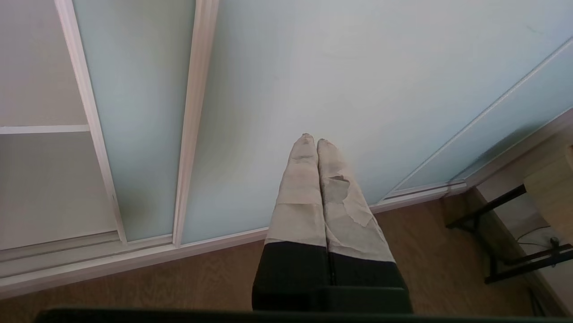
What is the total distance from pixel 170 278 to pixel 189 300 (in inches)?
3.70

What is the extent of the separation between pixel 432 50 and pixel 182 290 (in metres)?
0.936

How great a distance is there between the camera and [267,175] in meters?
0.708

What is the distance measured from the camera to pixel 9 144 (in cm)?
86.6

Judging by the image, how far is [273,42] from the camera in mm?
420

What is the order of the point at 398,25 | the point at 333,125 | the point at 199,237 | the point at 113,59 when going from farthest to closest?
the point at 199,237 → the point at 333,125 → the point at 398,25 → the point at 113,59

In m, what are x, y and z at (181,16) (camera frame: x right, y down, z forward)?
(-0.131, -0.181, 0.353)

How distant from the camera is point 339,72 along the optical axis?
0.518 metres

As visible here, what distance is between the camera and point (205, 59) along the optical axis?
39.6cm

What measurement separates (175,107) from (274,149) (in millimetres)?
242

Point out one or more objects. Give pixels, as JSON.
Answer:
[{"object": "glass door", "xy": [358, 80]}]

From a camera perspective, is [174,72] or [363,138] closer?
[174,72]

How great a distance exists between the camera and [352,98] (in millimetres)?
595

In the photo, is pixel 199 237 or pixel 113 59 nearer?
pixel 113 59

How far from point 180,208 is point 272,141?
269 millimetres

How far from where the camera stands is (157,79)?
0.407 m

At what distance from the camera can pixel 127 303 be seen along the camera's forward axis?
799 millimetres

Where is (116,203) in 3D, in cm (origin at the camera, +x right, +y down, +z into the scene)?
(-35.1, 8.3, 58.4)
